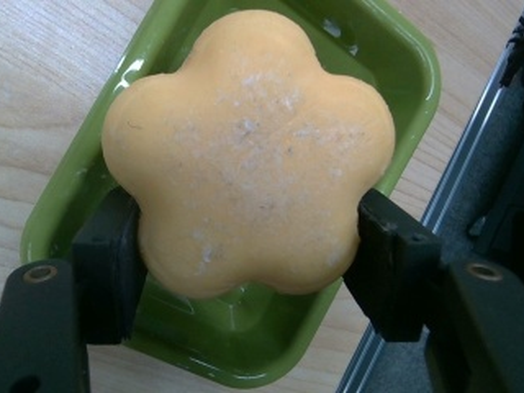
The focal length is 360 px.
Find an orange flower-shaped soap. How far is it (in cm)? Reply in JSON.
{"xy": [248, 138], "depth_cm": 6.8}
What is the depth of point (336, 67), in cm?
13.6
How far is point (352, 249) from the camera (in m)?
0.08
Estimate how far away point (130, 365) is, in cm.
13.8
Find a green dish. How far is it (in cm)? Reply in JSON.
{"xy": [236, 338], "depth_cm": 12.5}
